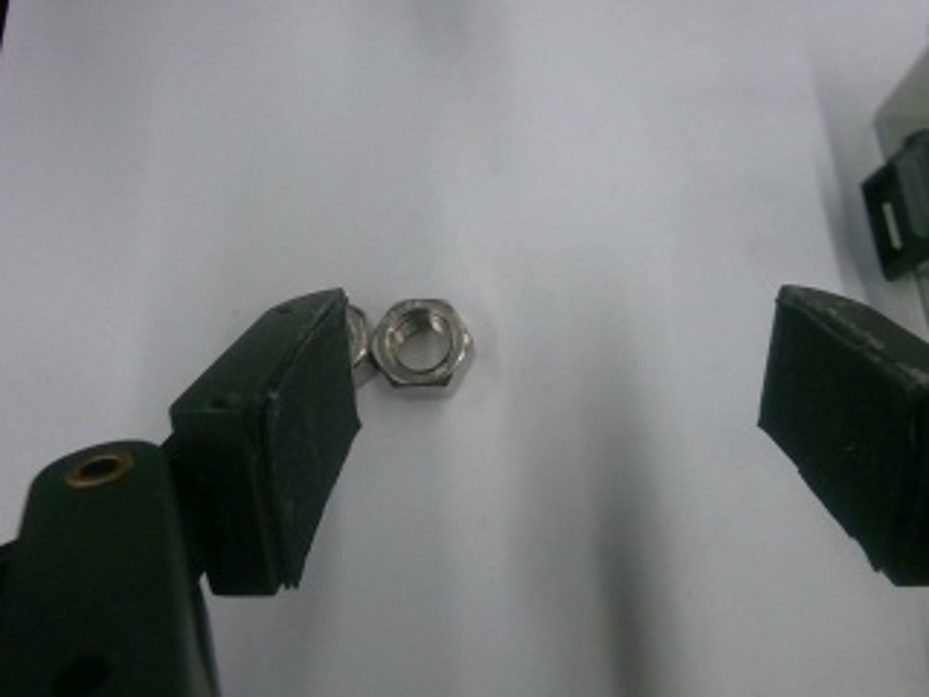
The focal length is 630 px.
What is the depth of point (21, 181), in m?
0.164
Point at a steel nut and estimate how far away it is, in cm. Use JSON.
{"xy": [416, 318], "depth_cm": 14.6}
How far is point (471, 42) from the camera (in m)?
0.180
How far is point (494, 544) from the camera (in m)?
0.139
